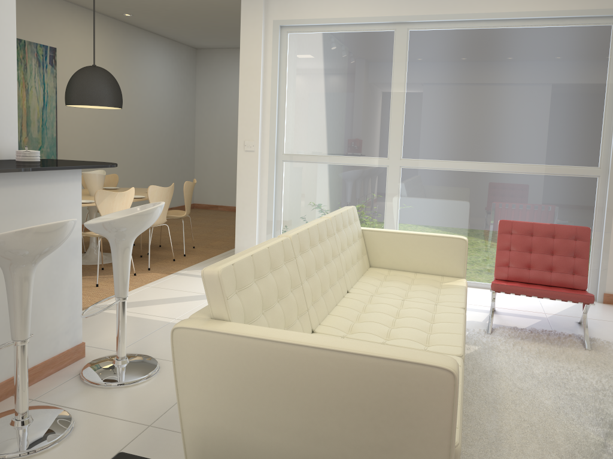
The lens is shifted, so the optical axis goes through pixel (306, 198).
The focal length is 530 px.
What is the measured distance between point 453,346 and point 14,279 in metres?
2.04

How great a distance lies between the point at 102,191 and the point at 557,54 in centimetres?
443

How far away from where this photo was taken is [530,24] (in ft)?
16.5

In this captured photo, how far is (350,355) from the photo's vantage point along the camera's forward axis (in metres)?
1.67

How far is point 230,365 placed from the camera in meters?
1.79

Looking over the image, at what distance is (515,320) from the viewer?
4396mm

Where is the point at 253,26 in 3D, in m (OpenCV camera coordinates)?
(-0.57, -1.85, 5.70)

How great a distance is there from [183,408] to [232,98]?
29.5 feet

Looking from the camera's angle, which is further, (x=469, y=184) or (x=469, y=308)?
(x=469, y=184)

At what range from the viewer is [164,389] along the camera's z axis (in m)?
2.93

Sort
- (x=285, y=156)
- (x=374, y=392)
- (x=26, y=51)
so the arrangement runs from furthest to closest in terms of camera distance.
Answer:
(x=26, y=51)
(x=285, y=156)
(x=374, y=392)

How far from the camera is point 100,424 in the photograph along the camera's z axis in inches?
101

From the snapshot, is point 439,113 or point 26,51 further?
point 26,51

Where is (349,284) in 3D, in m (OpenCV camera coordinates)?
(0.28, 0.57, 3.46)

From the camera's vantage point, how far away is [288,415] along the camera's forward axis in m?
1.75

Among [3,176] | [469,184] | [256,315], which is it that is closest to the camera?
[256,315]

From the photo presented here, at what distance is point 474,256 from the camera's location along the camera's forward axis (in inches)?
212

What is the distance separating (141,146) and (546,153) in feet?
21.1

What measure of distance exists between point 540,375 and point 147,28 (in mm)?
7912

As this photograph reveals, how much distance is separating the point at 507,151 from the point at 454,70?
3.16ft

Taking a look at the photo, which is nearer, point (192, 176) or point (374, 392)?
point (374, 392)

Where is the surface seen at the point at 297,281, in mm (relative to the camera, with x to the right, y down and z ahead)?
(-45, 410, 2598)

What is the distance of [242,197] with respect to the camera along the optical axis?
19.4 ft
